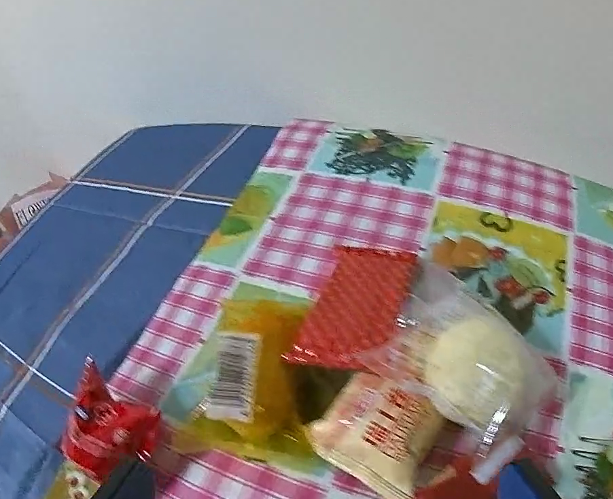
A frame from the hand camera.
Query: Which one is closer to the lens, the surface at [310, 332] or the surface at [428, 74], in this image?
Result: surface at [310, 332]
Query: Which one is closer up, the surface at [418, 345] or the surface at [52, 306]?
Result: surface at [418, 345]
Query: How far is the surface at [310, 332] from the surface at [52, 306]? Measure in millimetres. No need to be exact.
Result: 253
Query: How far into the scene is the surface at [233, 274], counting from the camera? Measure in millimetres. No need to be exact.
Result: 318
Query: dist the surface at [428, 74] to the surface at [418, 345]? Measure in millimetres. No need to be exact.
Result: 291
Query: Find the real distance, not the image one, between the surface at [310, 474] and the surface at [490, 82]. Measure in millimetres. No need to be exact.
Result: 357
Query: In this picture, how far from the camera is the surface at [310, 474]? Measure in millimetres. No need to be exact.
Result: 201
